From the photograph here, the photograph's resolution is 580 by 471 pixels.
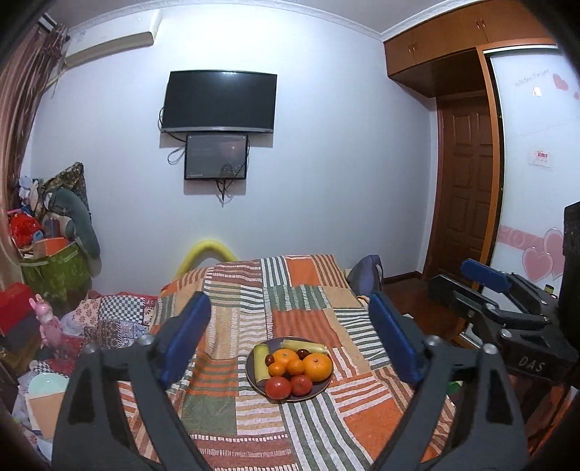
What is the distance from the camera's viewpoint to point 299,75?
1.34m

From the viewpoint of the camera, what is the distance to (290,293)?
730mm

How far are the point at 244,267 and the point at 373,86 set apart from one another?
71.75 inches

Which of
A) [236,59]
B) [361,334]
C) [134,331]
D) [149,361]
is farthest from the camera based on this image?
[236,59]

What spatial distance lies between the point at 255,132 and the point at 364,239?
123.8 centimetres

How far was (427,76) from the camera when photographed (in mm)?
1302

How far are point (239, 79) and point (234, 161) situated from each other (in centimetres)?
56.8

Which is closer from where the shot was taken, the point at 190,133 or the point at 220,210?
the point at 190,133

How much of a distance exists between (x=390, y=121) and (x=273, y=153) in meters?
1.14

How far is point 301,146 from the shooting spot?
148.6cm

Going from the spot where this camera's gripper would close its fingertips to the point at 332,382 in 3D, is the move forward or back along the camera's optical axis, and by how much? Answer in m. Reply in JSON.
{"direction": "forward", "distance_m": 0.261}

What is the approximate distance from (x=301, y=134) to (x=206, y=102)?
27.40 inches

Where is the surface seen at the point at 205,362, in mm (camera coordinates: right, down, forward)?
(-192, 292, 418)

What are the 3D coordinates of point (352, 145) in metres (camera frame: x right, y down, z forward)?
(0.489, -0.696, 1.608)

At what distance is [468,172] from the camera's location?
4.943 feet

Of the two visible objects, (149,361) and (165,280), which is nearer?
(149,361)

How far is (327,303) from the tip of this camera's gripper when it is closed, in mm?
619

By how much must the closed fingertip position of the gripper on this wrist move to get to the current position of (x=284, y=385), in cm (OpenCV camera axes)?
(-1.1, 24.5, 21.1)

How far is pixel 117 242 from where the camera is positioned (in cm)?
121.0

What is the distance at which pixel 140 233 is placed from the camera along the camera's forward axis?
1.26 m

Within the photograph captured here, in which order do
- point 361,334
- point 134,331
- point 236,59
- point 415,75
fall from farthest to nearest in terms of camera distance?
1. point 415,75
2. point 236,59
3. point 134,331
4. point 361,334

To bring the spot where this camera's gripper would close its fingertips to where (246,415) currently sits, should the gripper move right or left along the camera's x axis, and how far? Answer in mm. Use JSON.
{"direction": "left", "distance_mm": 81}

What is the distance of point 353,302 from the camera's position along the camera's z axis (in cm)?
73.4

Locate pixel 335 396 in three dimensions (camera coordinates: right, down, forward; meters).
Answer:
(0.090, 0.324, 0.350)

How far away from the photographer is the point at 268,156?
143.3 cm

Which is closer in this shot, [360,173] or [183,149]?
[183,149]

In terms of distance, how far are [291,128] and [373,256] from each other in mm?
1154
